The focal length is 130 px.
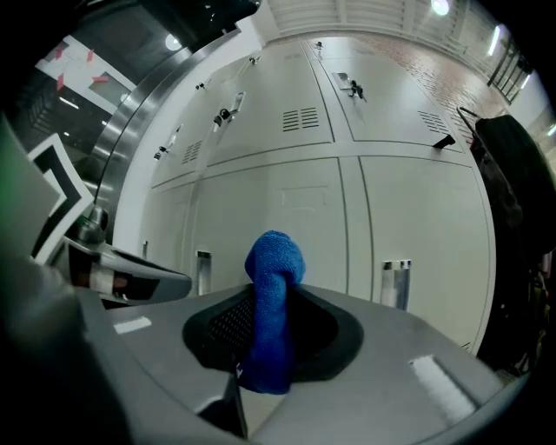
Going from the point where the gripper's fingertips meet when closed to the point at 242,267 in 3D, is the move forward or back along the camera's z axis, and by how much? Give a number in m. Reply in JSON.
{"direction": "forward", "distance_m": 0.076}

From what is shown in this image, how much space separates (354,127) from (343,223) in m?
0.169

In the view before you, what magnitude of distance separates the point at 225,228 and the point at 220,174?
111 millimetres

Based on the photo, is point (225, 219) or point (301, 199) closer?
point (301, 199)

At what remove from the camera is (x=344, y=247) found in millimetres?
148

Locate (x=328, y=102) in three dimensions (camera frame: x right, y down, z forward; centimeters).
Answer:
(10.2, -23.9, 20.1)

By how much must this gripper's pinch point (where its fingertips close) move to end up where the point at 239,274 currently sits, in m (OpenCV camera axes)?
(-0.051, 0.027, 0.076)

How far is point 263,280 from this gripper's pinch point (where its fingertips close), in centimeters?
2.8

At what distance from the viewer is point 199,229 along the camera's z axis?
226 millimetres

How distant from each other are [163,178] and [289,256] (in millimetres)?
463

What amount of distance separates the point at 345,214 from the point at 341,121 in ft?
0.559

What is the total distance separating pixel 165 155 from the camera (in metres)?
0.366

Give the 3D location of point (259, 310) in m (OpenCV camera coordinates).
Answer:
(-0.013, 0.061, 0.079)

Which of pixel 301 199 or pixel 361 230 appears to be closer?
pixel 361 230

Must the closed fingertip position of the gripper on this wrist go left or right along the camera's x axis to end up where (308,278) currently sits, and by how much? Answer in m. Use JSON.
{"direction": "right", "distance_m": 0.045}

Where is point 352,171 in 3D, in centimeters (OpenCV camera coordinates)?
(10.3, -6.8, 16.3)

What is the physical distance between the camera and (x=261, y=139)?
225mm

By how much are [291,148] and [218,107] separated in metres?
0.343

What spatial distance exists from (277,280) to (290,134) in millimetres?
231

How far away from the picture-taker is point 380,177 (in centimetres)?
14.9

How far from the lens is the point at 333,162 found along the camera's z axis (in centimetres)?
17.4

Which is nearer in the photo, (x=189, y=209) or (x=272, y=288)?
(x=272, y=288)

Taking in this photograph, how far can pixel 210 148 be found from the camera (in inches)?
10.66

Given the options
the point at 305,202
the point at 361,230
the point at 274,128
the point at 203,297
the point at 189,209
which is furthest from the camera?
the point at 189,209

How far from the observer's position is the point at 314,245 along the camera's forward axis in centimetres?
15.9

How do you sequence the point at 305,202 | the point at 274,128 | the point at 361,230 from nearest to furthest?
the point at 361,230 < the point at 305,202 < the point at 274,128

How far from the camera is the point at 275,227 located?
0.180 m
